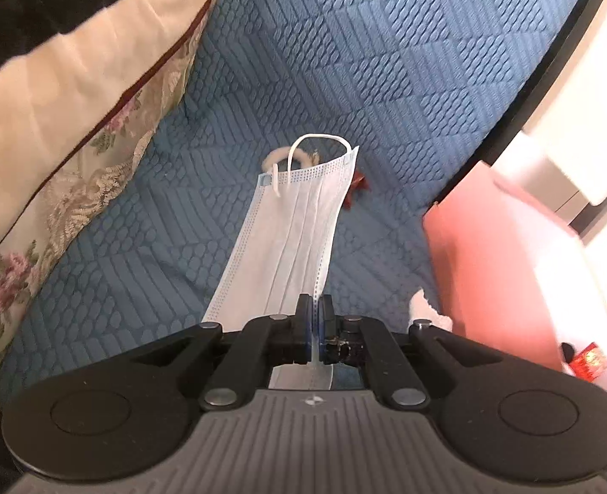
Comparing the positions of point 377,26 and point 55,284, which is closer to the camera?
point 55,284

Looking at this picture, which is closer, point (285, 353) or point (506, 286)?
point (285, 353)

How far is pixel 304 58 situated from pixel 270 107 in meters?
0.061

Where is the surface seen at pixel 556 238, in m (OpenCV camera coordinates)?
(0.418, -0.008, 0.416)

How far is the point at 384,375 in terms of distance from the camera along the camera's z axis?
68mm

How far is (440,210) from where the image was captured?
39.5cm

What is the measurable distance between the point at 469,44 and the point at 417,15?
62mm

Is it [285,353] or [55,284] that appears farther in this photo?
[55,284]

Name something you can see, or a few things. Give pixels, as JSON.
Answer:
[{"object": "face mask", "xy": [290, 224]}]

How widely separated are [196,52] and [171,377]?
31.8 centimetres

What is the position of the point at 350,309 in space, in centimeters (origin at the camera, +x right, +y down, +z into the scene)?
(4.6, 6.2, 31.6)

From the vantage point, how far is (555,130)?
0.959ft

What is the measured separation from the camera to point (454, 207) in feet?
1.222

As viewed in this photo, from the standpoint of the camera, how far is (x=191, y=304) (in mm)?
252

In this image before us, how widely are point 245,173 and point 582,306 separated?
0.557 m

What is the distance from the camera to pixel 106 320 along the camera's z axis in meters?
0.207

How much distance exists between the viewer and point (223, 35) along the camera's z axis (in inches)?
10.38

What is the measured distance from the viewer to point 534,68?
0.245 meters
